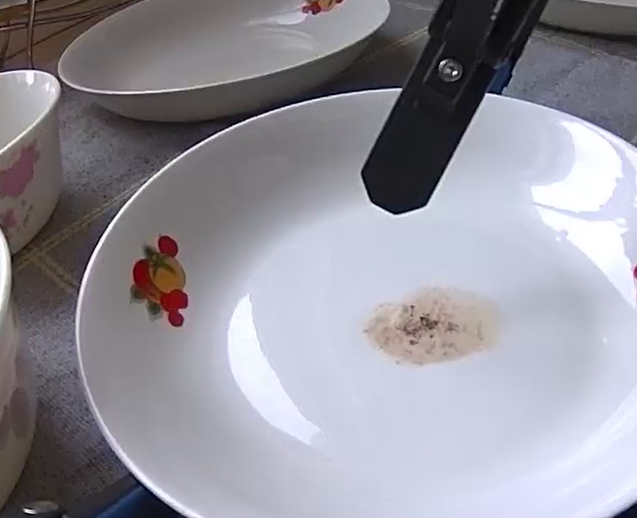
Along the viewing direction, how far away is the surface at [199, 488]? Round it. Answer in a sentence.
The depth of the surface at [199, 488] is 5in.
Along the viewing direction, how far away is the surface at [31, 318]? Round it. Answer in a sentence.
The depth of the surface at [31, 318] is 8in.
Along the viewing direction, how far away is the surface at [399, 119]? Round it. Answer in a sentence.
The depth of the surface at [399, 119] is 6in.
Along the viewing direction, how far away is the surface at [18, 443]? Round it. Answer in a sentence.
The depth of the surface at [18, 443] is 6in.
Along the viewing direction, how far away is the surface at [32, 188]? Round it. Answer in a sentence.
The depth of the surface at [32, 188] is 9in.
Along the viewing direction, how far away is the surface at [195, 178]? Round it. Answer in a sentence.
The depth of the surface at [195, 178] is 8in.
